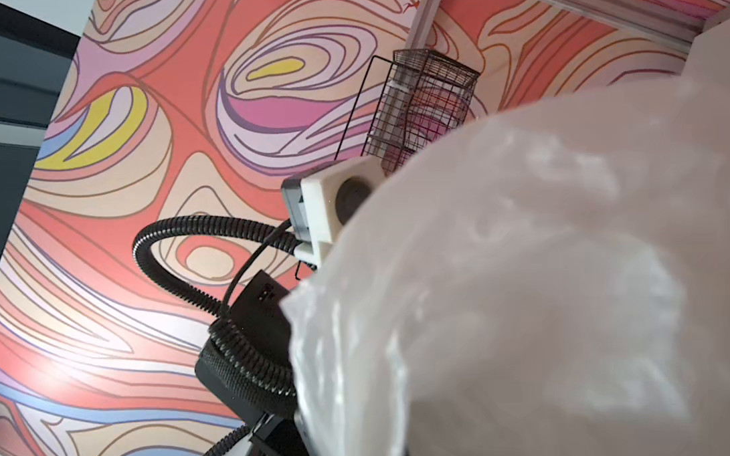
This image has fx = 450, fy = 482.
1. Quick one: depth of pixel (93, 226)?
~0.782 meters
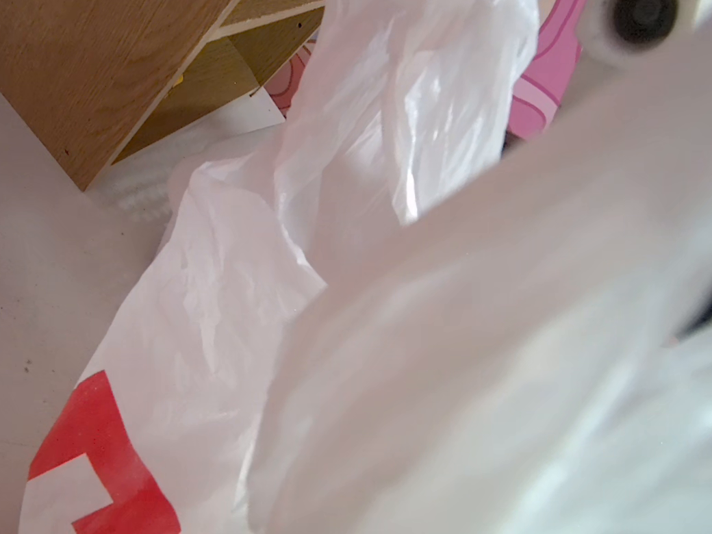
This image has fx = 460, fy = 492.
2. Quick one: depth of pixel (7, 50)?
~0.304 meters
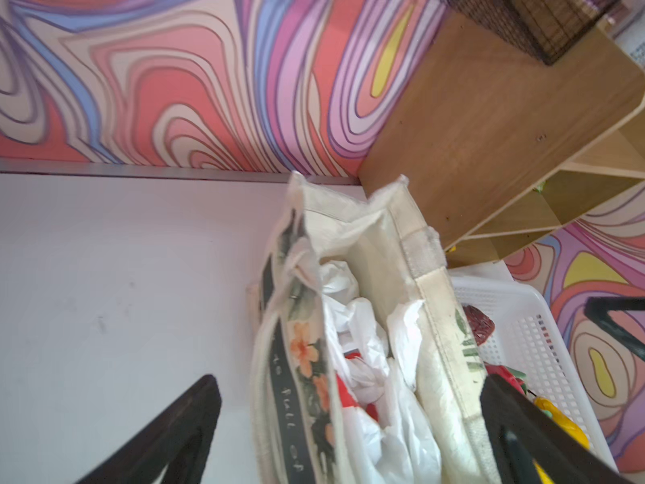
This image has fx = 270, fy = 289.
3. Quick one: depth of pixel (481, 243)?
~0.629 meters
